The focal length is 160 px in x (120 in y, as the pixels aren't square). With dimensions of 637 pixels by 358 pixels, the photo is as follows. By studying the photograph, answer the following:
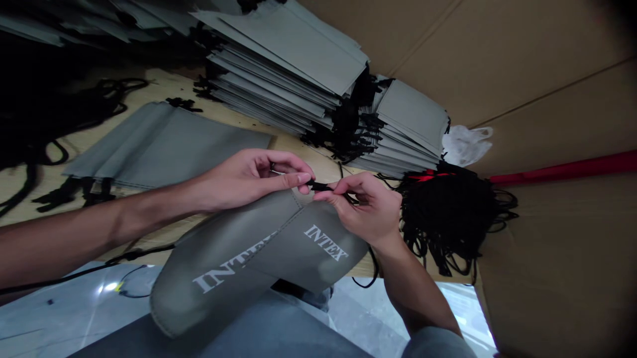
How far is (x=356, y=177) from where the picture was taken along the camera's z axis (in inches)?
6.59

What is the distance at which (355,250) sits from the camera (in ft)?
0.809

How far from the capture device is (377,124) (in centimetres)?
30.2

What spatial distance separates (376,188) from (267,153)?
12.8 cm

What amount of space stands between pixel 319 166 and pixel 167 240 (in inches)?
10.76

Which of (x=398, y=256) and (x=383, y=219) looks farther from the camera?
(x=398, y=256)

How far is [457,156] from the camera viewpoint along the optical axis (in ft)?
1.570

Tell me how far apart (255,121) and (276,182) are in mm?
239

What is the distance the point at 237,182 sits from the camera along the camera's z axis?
0.468 feet

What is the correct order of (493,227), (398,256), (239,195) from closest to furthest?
(239,195) → (398,256) → (493,227)

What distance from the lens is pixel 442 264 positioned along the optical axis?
0.326 metres

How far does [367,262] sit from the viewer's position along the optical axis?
0.281m

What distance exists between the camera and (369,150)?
1.001ft

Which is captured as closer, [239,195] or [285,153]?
[239,195]

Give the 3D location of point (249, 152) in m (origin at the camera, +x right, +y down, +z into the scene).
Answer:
(-0.072, -0.038, 0.165)

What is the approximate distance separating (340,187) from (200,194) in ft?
0.454

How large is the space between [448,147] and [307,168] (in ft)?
1.650

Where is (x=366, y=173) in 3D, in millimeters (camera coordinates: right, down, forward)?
(53, -10, 167)

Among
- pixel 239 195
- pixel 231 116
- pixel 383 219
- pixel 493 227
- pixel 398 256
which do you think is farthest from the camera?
pixel 493 227

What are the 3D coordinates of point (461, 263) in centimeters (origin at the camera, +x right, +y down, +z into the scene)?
(32.6, 24.8, 35.0)

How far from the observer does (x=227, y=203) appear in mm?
145

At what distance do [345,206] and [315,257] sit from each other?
0.388 ft

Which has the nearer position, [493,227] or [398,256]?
[398,256]
